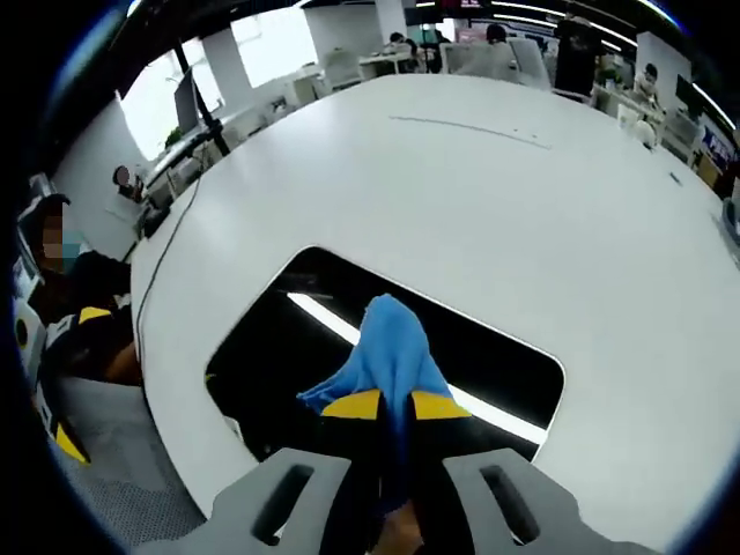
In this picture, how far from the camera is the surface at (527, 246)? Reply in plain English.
I'd say 0.169 metres.
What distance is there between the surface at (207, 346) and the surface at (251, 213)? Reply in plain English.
roughly 0.180 metres
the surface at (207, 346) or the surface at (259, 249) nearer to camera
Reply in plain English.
The surface at (207, 346), I think.
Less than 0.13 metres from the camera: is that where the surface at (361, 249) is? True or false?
false
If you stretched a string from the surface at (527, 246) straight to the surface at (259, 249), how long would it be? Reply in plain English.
Straight line: 0.249 metres.
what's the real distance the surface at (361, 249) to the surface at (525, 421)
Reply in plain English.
I'd say 0.170 metres.
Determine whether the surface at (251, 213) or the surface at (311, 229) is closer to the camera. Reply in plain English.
Pretty sure it's the surface at (311, 229).
